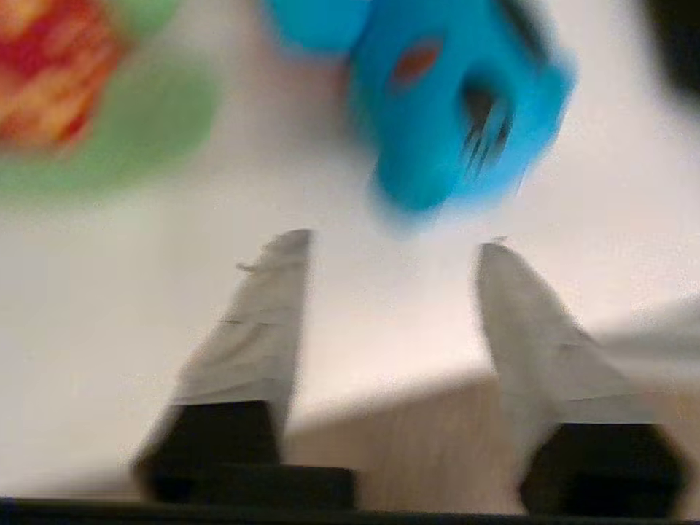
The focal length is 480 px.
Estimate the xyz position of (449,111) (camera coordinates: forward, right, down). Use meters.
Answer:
(0.183, 0.039, -0.058)

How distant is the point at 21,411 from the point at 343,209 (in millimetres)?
160

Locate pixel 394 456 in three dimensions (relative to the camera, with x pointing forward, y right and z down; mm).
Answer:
(783, 74, 324)

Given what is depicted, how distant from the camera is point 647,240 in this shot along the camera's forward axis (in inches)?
12.05

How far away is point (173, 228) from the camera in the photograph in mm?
210

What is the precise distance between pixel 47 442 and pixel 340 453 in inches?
24.69

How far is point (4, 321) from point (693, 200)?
16.06 inches

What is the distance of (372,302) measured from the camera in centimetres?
23.6

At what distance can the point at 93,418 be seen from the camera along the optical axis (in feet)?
0.621

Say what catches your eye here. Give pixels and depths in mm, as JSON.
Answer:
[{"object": "blue plush toy", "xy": [452, 110], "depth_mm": 183}]

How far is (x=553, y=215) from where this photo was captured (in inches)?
11.12

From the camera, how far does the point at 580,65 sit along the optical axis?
311mm

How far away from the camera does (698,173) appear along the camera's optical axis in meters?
0.335

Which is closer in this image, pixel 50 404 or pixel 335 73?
pixel 50 404

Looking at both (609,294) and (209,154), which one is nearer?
(209,154)

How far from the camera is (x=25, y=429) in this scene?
0.181m

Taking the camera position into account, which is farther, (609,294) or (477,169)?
(609,294)

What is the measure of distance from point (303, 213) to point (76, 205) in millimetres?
98
